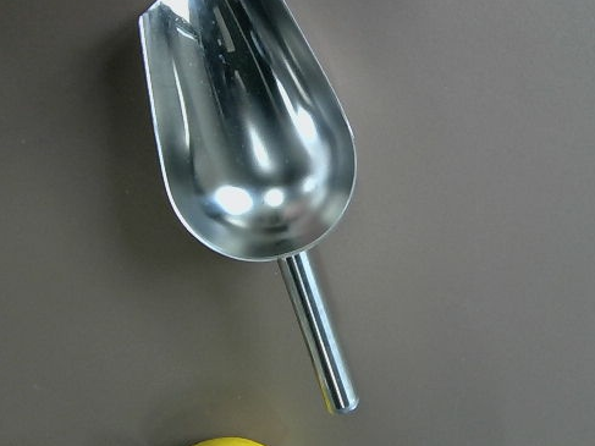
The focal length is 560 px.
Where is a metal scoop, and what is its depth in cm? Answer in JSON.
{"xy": [254, 143], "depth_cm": 29.7}
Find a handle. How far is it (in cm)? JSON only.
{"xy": [331, 369], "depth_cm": 30.0}
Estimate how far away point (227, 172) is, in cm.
29.7
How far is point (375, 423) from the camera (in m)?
0.380
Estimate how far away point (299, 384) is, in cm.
36.7
